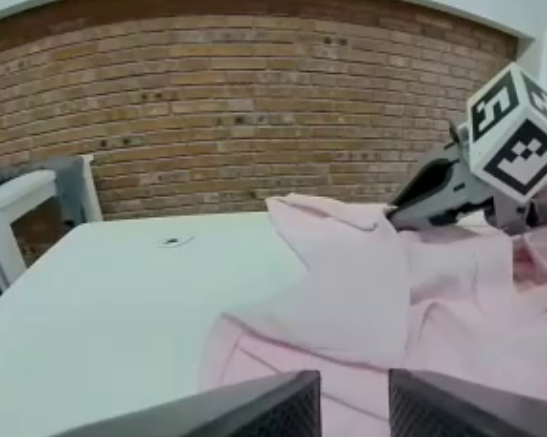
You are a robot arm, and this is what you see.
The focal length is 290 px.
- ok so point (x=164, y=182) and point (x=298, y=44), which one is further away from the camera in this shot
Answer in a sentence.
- Point (x=164, y=182) is the farther one.
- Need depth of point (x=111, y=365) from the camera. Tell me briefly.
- Estimated at 21.6 cm.
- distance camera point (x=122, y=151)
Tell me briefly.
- 129.9 cm from the camera.
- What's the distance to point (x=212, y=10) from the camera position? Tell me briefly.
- Looks like 110.1 cm.
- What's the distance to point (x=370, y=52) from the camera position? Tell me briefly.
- About 119.2 cm from the camera.
